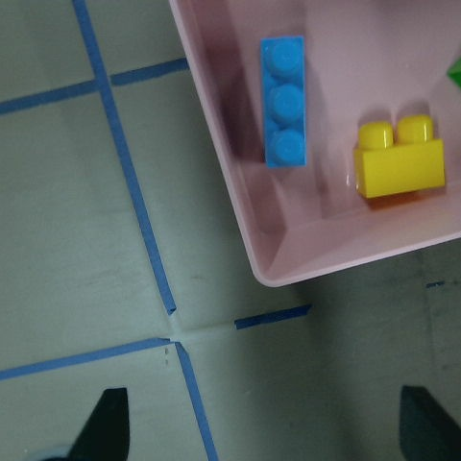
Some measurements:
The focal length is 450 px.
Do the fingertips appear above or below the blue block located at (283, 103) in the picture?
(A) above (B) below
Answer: B
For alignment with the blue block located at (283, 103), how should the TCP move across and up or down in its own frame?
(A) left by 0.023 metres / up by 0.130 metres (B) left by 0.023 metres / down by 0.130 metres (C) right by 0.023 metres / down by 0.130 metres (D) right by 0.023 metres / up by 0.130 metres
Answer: D
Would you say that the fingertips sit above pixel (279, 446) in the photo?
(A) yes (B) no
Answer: A
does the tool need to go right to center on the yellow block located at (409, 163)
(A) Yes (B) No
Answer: A
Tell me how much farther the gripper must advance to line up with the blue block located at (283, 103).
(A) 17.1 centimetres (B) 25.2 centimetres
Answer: A
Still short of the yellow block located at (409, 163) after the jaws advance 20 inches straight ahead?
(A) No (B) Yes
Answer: A
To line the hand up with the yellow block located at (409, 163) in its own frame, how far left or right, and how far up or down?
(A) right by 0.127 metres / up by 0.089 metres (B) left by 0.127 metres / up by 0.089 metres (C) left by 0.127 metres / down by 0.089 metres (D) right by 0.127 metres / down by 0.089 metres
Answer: A
